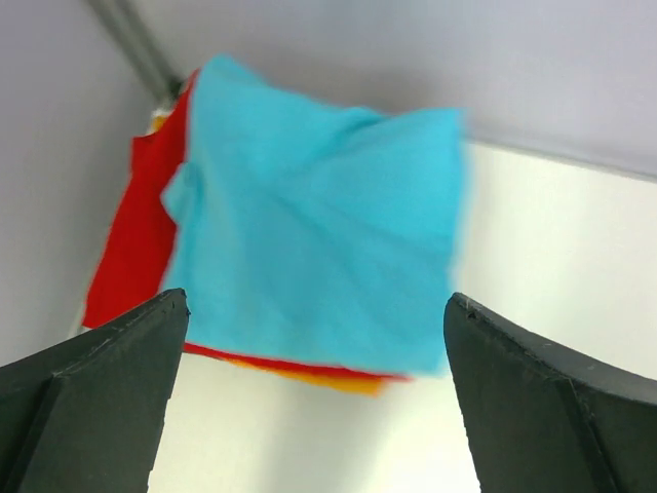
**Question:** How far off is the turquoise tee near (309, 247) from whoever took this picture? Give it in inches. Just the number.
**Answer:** 13.3

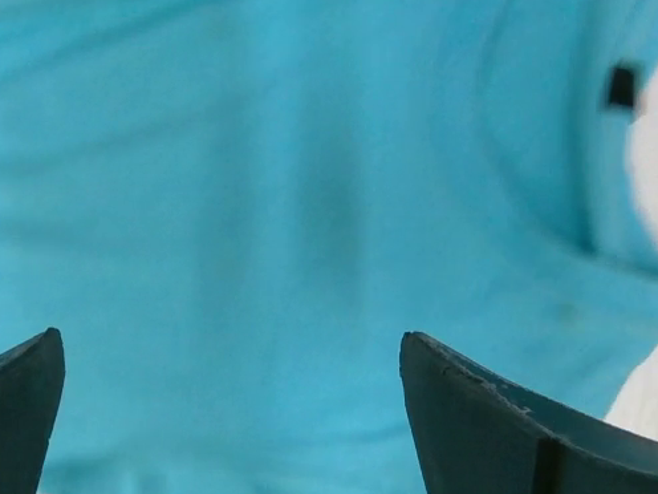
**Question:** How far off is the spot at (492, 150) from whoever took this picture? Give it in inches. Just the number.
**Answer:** 9.6

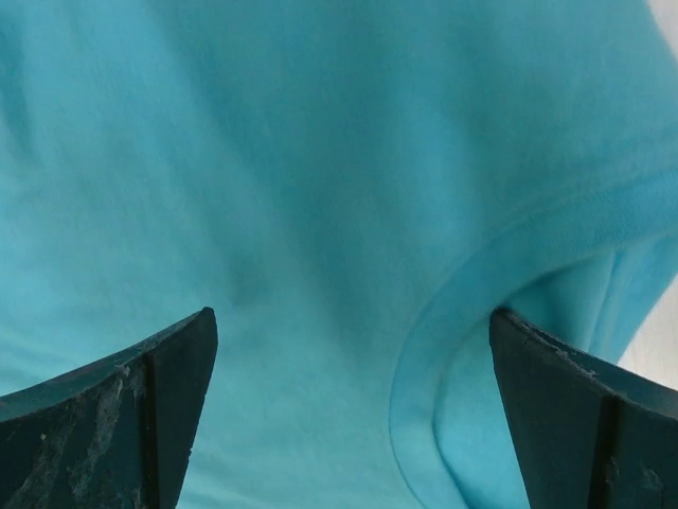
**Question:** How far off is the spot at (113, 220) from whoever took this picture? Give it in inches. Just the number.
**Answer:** 6.3

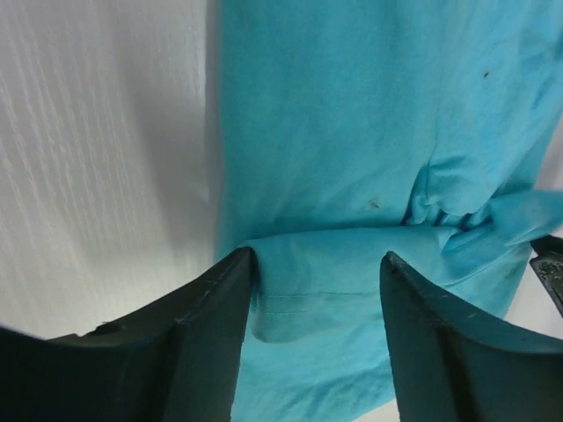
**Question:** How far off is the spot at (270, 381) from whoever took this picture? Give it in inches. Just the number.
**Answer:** 7.9

